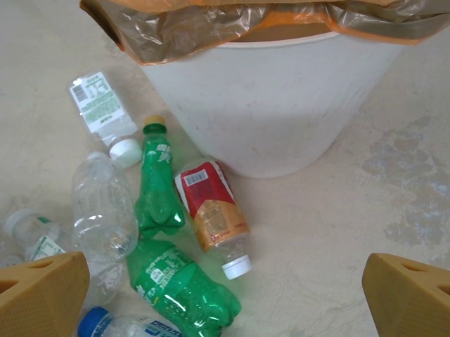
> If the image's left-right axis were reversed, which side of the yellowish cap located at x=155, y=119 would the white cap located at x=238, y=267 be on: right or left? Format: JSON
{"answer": "left"}
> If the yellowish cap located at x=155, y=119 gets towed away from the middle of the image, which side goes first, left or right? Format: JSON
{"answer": "left"}
